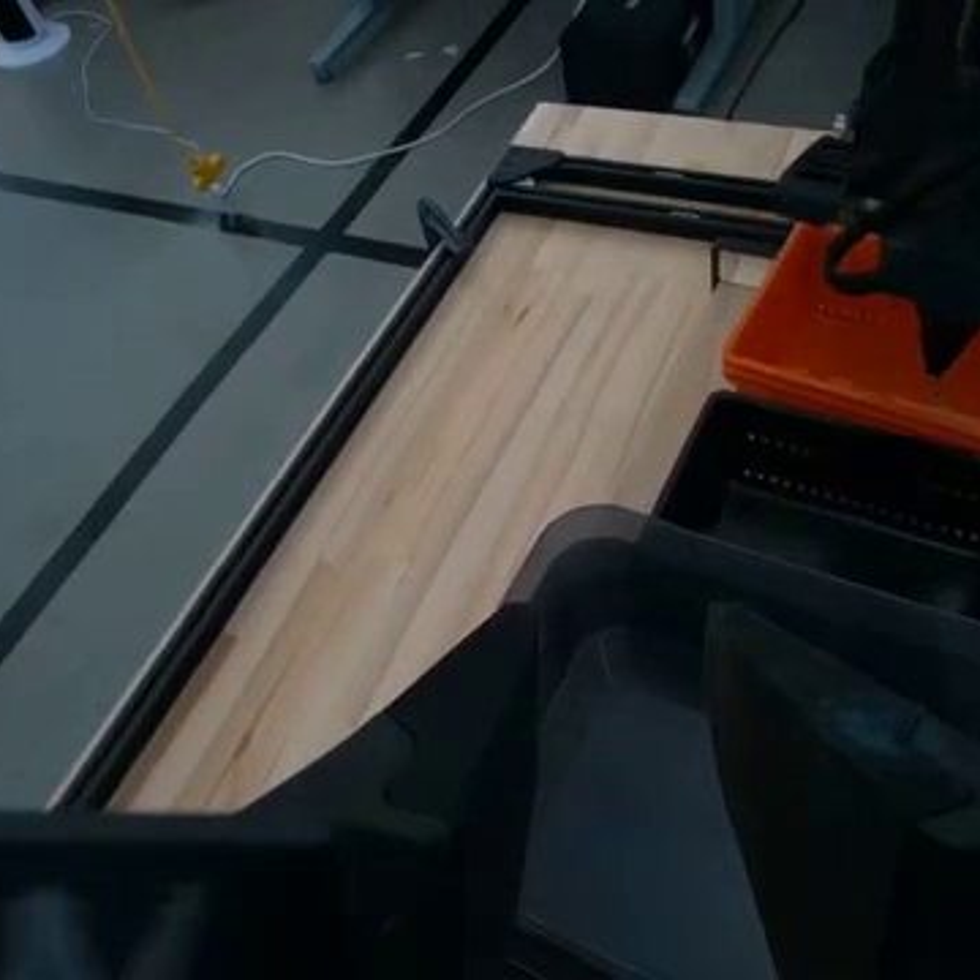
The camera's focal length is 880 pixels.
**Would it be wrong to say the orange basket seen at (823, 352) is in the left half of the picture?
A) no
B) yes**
B)

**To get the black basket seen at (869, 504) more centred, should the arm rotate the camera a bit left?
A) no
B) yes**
A)

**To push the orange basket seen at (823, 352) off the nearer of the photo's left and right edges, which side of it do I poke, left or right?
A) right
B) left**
B)

